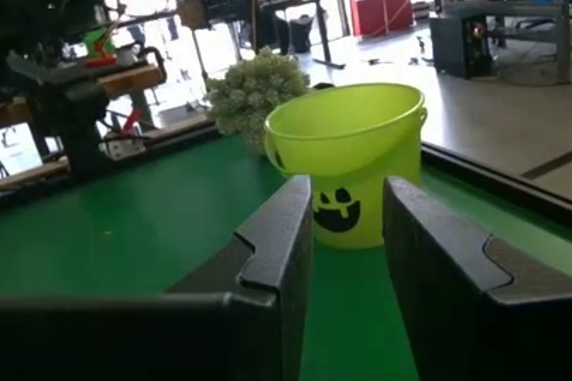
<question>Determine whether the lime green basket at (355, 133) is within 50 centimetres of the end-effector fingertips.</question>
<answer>yes</answer>
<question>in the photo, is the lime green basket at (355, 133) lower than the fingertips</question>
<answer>no</answer>
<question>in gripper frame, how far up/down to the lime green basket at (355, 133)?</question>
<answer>down by 5.5 centimetres</answer>
